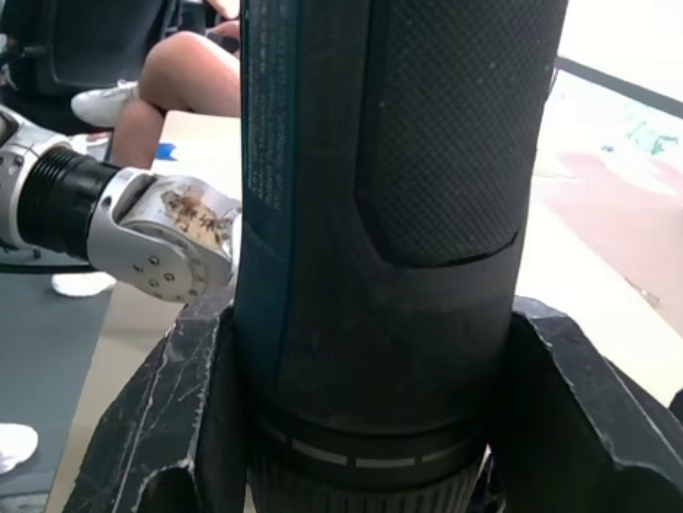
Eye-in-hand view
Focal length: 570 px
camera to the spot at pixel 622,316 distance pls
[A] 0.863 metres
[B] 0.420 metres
B
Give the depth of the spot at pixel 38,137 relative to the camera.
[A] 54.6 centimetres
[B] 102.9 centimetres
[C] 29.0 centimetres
C
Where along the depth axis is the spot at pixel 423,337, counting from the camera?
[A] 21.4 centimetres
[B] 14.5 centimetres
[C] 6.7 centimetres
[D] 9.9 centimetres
C
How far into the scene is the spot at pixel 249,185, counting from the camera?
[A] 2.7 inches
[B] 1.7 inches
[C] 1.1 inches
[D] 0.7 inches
A
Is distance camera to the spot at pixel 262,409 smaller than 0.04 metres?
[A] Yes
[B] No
B
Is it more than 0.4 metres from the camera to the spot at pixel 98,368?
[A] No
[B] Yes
A
